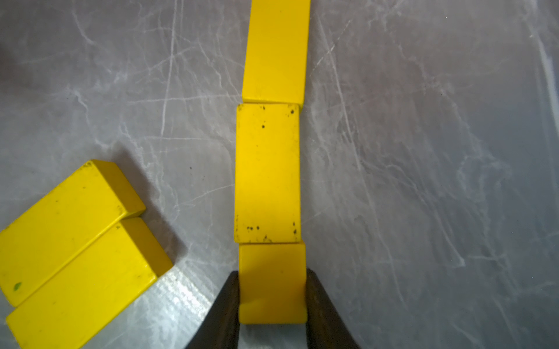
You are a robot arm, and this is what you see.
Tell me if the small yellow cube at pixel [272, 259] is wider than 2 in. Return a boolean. false
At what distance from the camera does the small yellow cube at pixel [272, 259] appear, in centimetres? 8.8
